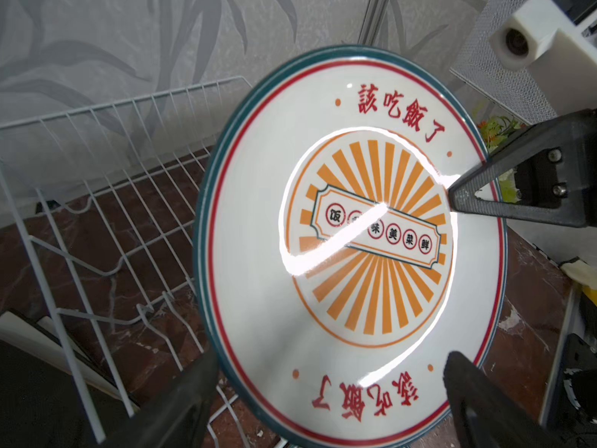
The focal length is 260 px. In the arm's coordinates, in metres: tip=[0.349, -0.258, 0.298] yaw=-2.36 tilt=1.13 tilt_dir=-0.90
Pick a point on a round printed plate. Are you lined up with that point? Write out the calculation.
Round printed plate: pixel (350, 281)
Going straight down, the gripper lands at: (311, 382)
Offset right in the picture ≈ 0.019 m
Offset up in the picture ≈ 0.046 m
Picture right, in the arm's axes = (cos(yaw), sin(yaw)) = (cos(-2.36), sin(-2.36)) = (-0.710, -0.704)
Picture up, in the arm's axes = (-sin(yaw), cos(yaw)) = (0.704, -0.710)
Move = offset right · picture right + offset up · picture up = 0.019 · (-0.710, -0.704) + 0.046 · (0.704, -0.710) = (0.019, -0.046) m
Target = tip + move = (0.349, -0.258) + (0.019, -0.046) = (0.368, -0.304) m
Distance to move = √(0.019² + (-0.046)²) = 0.050 m
Lined up (within 0.02 m)? 0.050 ≥ 0.02, so no
